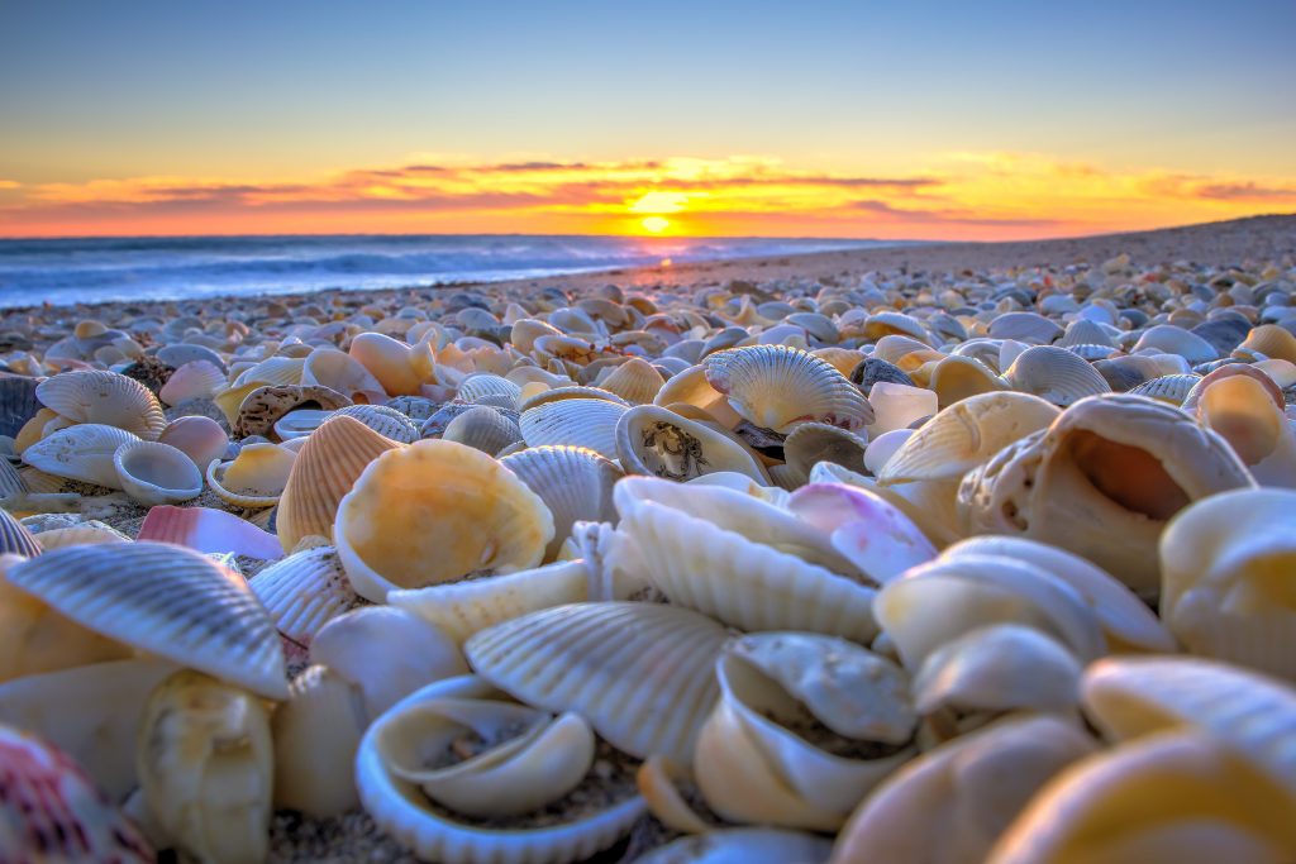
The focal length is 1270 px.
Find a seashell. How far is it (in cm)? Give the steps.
Pixel: (1102, 482)
Opposite edges: (958, 507), (1238, 459)
Apparent span = sqrt((1238 - 958)^2 + (507 - 459)^2) = 284 px
Physical span ≈ 5.2 cm
Distance = focal length * physical span / apparent span = 1270 * 5.2 / 284 = 23.3 cm
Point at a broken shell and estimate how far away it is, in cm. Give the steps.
Pixel: (437, 519)
Opposite edges: (333, 531), (546, 507)
Apparent span = sqrt((546 - 333)^2 + (531 - 507)^2) = 214 px
Physical span ≈ 4.9 cm
Distance = focal length * physical span / apparent span = 1270 * 4.9 / 214 = 29.1 cm
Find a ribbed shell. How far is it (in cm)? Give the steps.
Pixel: (611, 668)
Opposite edges: (467, 643), (715, 690)
Apparent span = sqrt((715 - 467)^2 + (690 - 643)^2) = 252 px
Physical span ≈ 4.3 cm
Distance = focal length * physical span / apparent span = 1270 * 4.3 / 252 = 21.7 cm
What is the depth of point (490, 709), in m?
0.216
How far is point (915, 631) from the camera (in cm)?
19.0
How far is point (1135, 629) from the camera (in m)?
0.195
